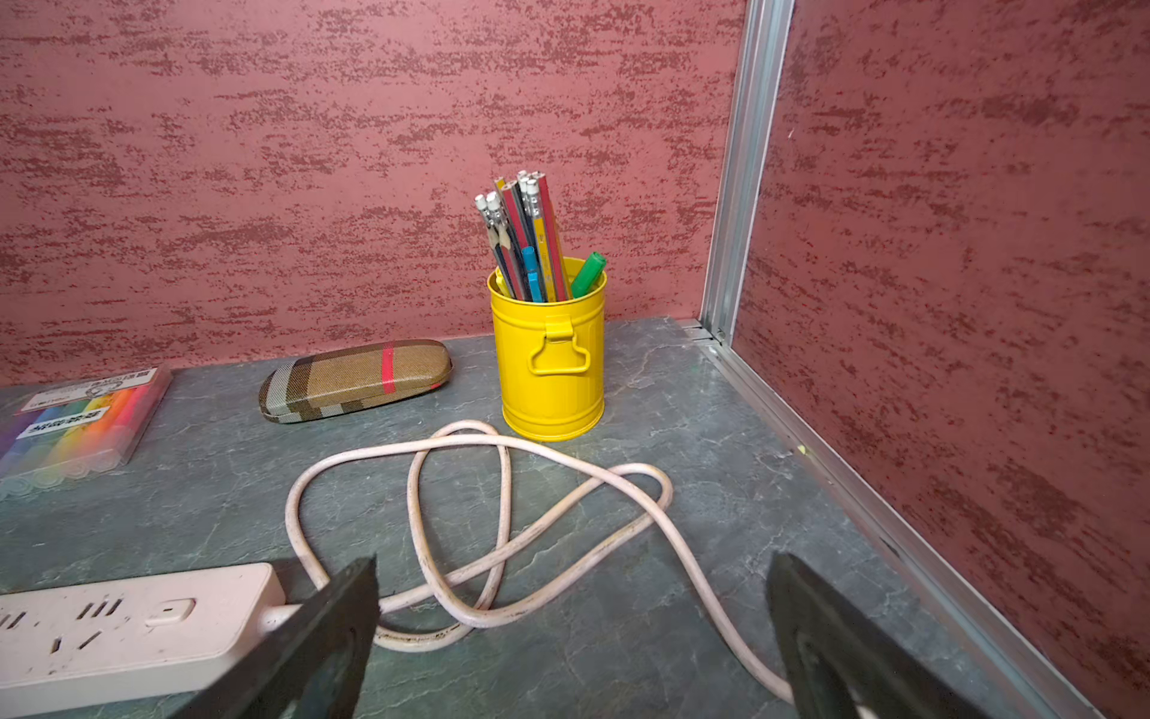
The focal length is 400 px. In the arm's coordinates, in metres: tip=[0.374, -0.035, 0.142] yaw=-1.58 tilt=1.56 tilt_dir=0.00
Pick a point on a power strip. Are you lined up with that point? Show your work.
Power strip: pixel (138, 637)
Going straight down, the gripper lands: below the picture
Error right in the picture ≈ -0.205 m
Error up in the picture ≈ 0.044 m
Picture right, in the arm's axes = (cos(yaw), sin(yaw)) = (cos(-1.58), sin(-1.58)) = (-0.009, -1.000)
Picture up, in the arm's axes = (-sin(yaw), cos(yaw)) = (1.000, -0.009)
Move = error right · picture right + error up · picture up = -0.205 · (-0.009, -1.000) + 0.044 · (1.000, -0.009) = (0.046, 0.205) m
Target = tip + move = (0.374, -0.035) + (0.046, 0.205) = (0.420, 0.170) m
Distance to move = √(0.046² + 0.205²) = 0.210 m
Lined up (within 0.02 m)? 0.210 ≥ 0.02, so no
